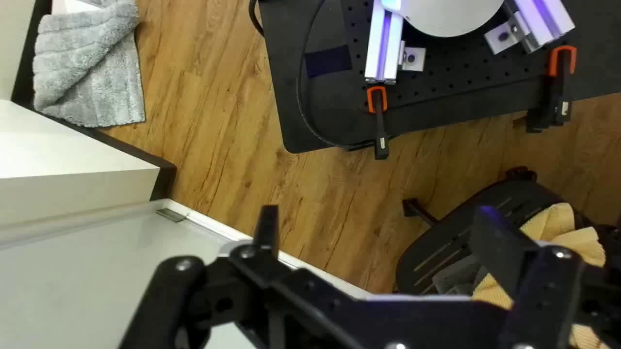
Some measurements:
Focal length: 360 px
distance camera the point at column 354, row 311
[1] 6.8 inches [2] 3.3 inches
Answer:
[2]
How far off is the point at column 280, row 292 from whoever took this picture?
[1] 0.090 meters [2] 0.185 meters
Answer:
[1]
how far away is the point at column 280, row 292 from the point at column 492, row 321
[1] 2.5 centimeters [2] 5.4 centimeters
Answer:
[2]
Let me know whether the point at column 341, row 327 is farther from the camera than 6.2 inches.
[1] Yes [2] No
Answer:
[2]
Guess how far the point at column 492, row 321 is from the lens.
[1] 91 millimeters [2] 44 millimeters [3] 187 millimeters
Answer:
[1]
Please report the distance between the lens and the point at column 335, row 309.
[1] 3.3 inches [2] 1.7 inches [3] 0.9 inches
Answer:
[1]
